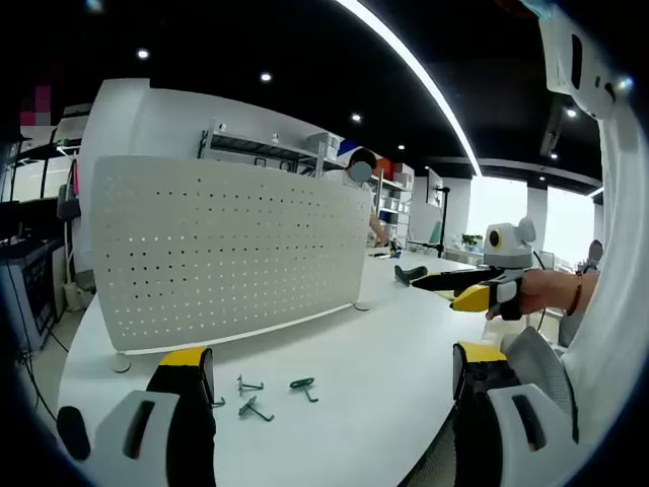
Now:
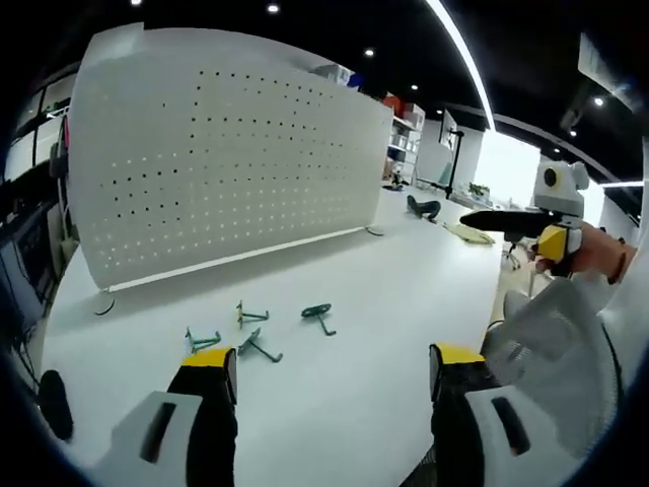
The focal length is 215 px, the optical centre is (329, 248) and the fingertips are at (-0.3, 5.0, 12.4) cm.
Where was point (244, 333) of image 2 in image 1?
[243, 399]
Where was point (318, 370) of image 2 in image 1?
[303, 429]
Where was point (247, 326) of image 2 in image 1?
[246, 394]
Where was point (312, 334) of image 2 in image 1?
[299, 401]
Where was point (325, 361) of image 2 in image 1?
[309, 422]
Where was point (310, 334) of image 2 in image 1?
[298, 401]
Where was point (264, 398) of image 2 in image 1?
[259, 447]
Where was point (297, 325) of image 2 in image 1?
[287, 394]
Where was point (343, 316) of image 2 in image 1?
[327, 386]
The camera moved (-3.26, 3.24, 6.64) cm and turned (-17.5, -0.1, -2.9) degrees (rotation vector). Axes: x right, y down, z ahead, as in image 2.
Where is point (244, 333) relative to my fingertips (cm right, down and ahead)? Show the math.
In image 1: (243, 399)
Lens distortion: too large to triangulate
Depth by eye ≈ 24.3 cm
Right of the camera ≈ -10.8 cm
Down from the camera ≈ 10.9 cm
Offset = (right, down, depth) - fingertips = (-10.8, 10.9, 24.3) - (-0.3, 5.0, 12.4) = (-10.5, 5.9, 11.9) cm
Is that point where the fingertips would close? no
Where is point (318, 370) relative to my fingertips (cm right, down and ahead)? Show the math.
In image 1: (303, 429)
Lens distortion: too large to triangulate
Depth by eye ≈ 21.5 cm
Right of the camera ≈ -1.2 cm
Down from the camera ≈ 13.9 cm
Offset = (right, down, depth) - fingertips = (-1.2, 13.9, 21.5) - (-0.3, 5.0, 12.4) = (-0.9, 8.9, 9.1) cm
Is that point where the fingertips would close? no
